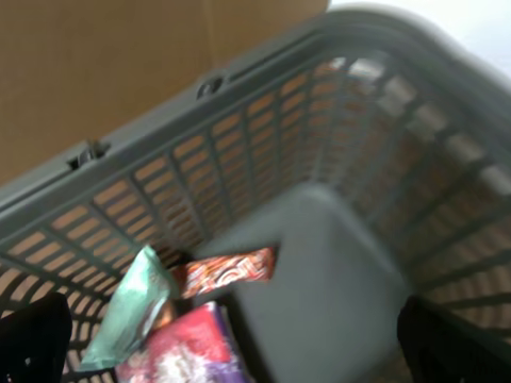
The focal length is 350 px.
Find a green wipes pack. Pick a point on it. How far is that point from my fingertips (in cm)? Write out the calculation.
Where the fingertips would meet: at (228, 313), depth ≈ 9.5 cm
Green wipes pack: at (148, 286), depth ≈ 36.4 cm
Forward = object depth - fingertip depth = 36.4 - 9.5 = 26.9 cm
Right of the fingertips ≈ -8.7 cm
Down from the fingertips ≈ 6.6 cm
Total distance = √(forward² + right² + down²) = √(26.9² + (-8.7)² + 6.6²) = 29.0 cm
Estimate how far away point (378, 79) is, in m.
0.298
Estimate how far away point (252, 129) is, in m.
0.319
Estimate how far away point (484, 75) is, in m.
0.233
